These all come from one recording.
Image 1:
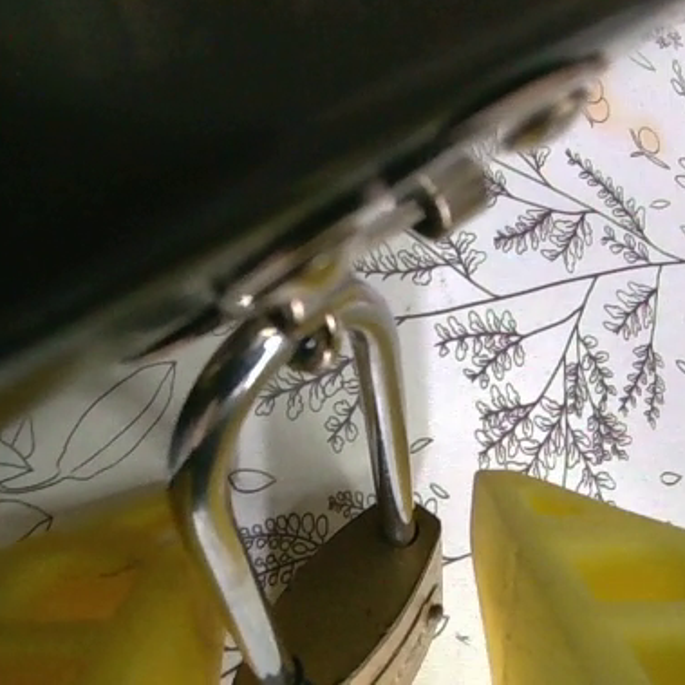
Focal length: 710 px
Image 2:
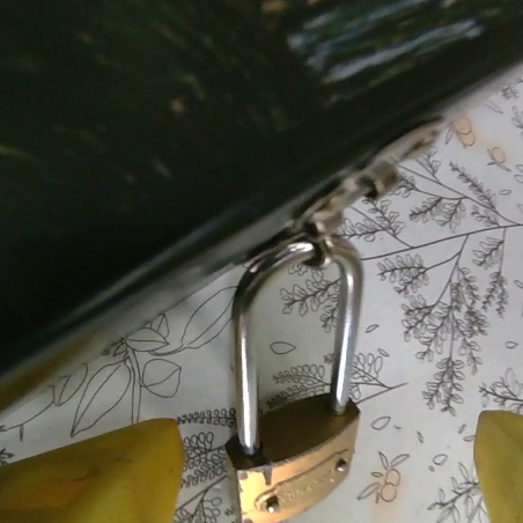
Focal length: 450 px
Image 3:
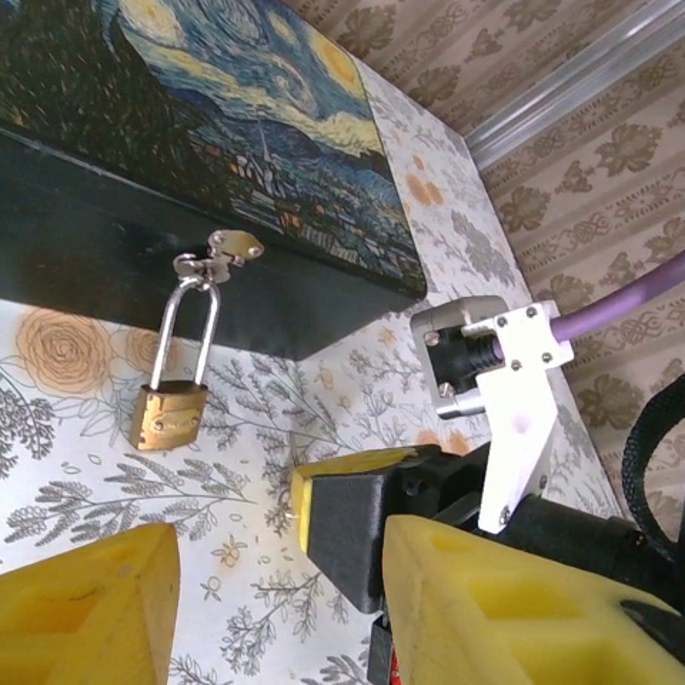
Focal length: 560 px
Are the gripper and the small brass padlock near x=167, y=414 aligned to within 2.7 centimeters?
nope
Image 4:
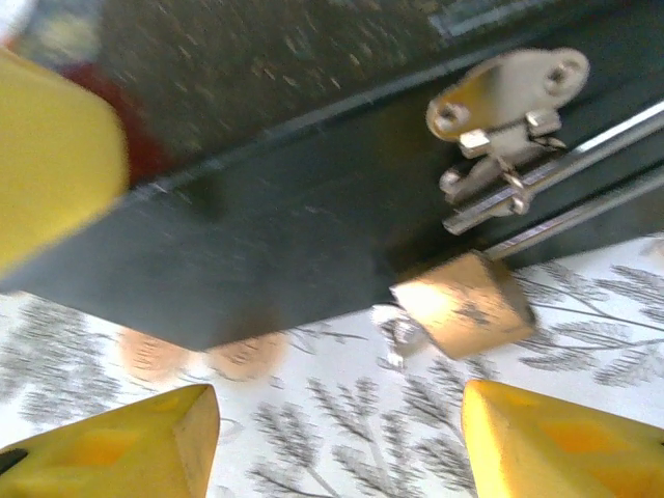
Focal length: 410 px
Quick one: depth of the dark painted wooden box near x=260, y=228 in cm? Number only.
9
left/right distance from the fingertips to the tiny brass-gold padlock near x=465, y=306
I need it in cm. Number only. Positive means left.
-3
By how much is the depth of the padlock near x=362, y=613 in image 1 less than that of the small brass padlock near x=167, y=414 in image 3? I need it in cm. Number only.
14
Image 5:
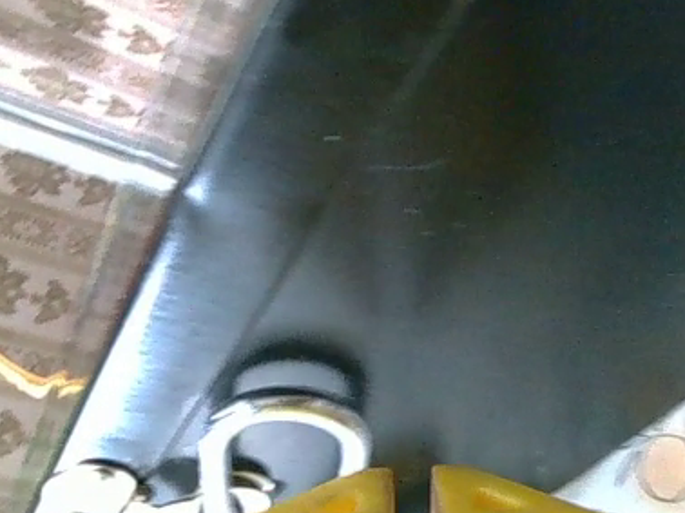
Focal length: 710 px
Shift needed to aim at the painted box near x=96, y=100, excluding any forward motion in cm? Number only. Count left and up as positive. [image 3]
+6, +6
